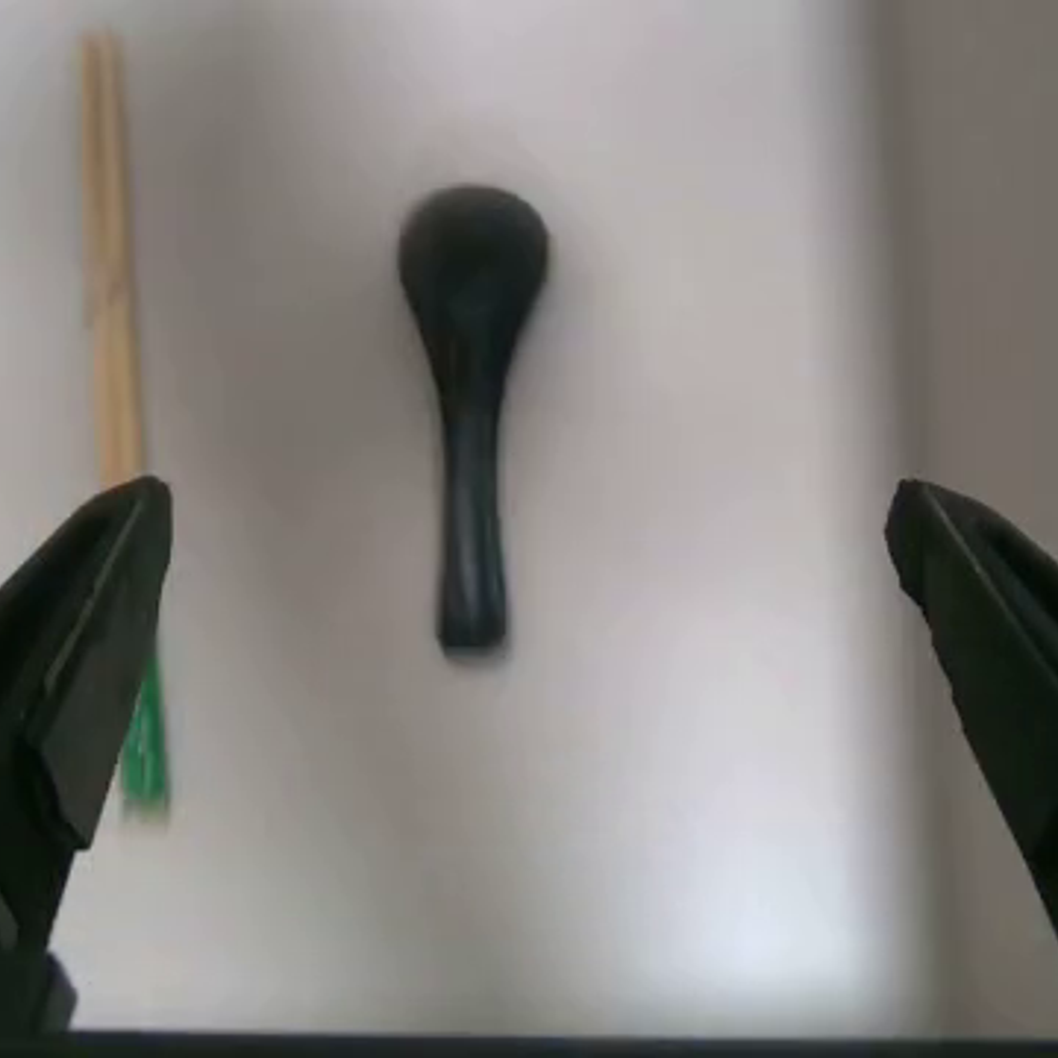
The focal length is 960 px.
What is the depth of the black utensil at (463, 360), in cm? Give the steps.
True size ≈ 13.3 cm
Edge pixels: (438, 641), (479, 190)
Size in pixels = sqrt((479 - 438)^2 + (641 - 190)^2) = 453 px
Depth = focal length * true size / size in pixels = 960 * 13.3 / 453 = 28.2 cm
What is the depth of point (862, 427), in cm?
30.2
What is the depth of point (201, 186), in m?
0.282
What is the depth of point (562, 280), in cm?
29.5
